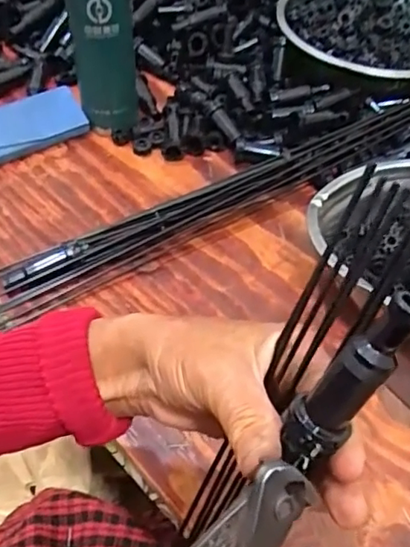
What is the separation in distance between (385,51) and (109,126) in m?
0.311

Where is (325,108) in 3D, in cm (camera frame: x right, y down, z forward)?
(12.6, -17.2, 63.6)

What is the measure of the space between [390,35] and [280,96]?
0.515 feet

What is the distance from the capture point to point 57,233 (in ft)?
1.819

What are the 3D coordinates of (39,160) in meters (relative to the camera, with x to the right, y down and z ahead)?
(-0.169, -0.115, 0.623)

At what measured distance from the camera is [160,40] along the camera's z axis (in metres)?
0.738

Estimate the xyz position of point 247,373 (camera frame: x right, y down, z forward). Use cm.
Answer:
(1.9, 4.4, 25.9)

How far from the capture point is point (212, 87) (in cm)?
68.0

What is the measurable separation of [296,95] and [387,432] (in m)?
0.382

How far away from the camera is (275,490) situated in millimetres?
206

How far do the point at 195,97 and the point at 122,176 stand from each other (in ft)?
0.401

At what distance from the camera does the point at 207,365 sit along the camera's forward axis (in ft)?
0.875

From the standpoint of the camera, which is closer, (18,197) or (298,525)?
(298,525)

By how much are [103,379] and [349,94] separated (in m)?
0.463

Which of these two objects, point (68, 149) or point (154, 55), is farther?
point (154, 55)

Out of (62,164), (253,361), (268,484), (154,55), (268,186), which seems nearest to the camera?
(268,484)

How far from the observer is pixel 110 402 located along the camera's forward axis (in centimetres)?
31.3

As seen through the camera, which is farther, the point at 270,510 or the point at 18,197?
the point at 18,197

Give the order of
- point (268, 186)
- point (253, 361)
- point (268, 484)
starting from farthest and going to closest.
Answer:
point (268, 186) > point (253, 361) > point (268, 484)

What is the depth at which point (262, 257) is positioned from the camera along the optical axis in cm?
56.9

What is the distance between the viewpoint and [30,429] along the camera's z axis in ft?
1.044

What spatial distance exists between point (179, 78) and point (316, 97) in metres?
0.169

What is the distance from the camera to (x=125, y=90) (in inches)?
26.38
